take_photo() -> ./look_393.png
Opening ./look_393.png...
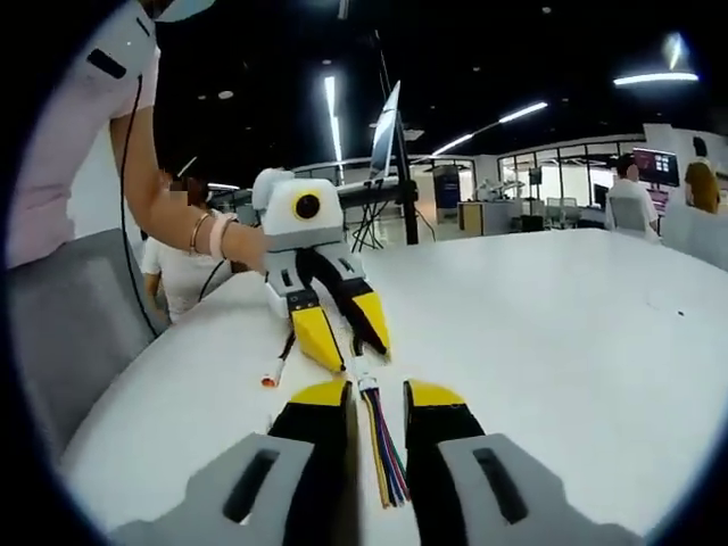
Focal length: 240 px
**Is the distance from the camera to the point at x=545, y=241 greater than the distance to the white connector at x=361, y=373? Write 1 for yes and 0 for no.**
1

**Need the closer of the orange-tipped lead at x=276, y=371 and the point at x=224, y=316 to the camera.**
the orange-tipped lead at x=276, y=371

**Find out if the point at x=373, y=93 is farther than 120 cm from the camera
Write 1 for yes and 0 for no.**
1

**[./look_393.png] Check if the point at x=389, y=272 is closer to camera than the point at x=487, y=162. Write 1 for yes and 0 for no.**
1

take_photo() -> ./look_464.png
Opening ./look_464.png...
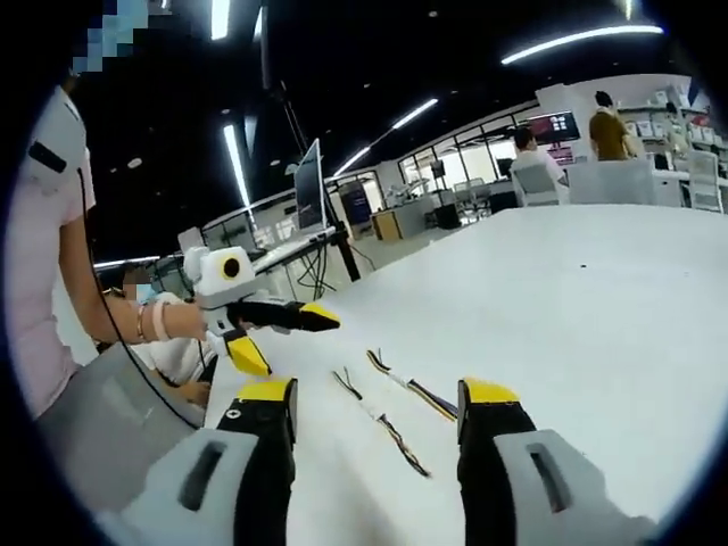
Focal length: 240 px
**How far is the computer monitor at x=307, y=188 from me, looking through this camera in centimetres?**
70.5 cm

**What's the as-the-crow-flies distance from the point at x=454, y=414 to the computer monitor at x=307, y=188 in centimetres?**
72.0 cm

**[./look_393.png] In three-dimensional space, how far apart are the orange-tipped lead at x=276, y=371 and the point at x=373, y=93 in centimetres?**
400.8 cm

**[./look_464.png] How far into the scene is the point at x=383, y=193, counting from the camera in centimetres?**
563.8 cm

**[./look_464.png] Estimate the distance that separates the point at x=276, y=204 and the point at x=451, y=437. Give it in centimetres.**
574.1 cm

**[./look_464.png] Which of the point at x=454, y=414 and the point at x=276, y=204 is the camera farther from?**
the point at x=276, y=204

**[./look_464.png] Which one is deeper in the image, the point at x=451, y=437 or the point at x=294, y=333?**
the point at x=294, y=333

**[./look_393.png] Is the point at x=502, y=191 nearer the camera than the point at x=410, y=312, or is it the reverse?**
the point at x=410, y=312

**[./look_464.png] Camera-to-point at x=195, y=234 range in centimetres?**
431.9 cm

